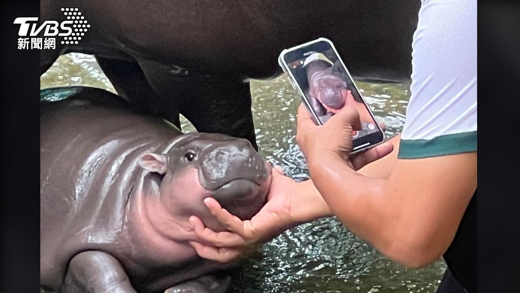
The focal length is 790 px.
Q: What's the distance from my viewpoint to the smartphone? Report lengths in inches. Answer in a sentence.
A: From where the picture was taken, the smartphone is about 38.5 in away.
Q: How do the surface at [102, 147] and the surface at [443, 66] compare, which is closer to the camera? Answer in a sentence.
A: Measured from the camera, the closer of the surface at [102, 147] and the surface at [443, 66] is the surface at [443, 66].
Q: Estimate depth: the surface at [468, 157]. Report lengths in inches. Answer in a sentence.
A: As far as I can tell, the surface at [468, 157] is 36.4 in from the camera.
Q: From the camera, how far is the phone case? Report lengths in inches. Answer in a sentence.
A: Looking through the camera, the phone case is about 38.4 in away.
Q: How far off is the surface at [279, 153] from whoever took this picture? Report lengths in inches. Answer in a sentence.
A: The estimated depth of the surface at [279, 153] from the camera is 38.5 in.
